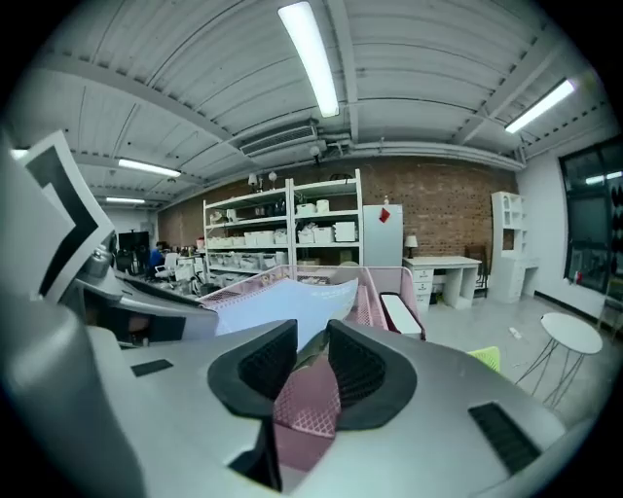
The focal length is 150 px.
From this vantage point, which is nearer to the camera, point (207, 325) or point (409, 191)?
point (207, 325)

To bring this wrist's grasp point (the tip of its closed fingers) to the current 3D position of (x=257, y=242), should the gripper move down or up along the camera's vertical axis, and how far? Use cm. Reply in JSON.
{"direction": "up", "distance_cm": 14.9}

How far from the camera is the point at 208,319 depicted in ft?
0.53

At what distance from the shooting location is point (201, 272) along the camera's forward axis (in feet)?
9.32

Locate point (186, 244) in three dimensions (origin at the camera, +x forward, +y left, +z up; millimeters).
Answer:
(3828, 3878, 123)

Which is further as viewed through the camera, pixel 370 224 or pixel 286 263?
pixel 286 263

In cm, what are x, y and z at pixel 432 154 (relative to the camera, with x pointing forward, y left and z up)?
(180.5, -210.8, 161.9)

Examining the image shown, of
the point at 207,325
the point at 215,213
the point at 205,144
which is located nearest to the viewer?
the point at 207,325

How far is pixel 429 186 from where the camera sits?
1999 mm

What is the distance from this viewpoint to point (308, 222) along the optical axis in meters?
2.40

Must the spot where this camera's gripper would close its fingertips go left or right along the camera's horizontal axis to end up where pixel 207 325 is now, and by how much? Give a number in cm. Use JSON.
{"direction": "left", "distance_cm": 12.7}

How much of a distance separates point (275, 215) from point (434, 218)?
2681 mm

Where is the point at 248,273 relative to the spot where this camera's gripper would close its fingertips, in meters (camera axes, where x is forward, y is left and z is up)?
(2.422, 1.095, -0.406)

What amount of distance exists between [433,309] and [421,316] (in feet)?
1.05

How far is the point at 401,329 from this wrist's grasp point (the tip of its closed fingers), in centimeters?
17.8

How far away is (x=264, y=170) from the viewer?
2.77 m

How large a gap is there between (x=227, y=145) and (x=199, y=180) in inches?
82.20

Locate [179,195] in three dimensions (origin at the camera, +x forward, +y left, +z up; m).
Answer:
(3.776, 4.321, 1.752)

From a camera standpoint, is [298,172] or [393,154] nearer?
[393,154]

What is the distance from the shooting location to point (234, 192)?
3092 millimetres

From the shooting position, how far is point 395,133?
1937mm

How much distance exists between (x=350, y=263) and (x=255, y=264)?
4.922 ft

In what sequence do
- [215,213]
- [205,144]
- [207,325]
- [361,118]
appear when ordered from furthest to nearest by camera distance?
1. [215,213]
2. [205,144]
3. [361,118]
4. [207,325]

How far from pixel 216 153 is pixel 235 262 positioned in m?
2.19

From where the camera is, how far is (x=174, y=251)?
3.90 metres

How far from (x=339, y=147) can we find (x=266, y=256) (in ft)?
6.83

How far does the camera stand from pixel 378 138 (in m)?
2.15
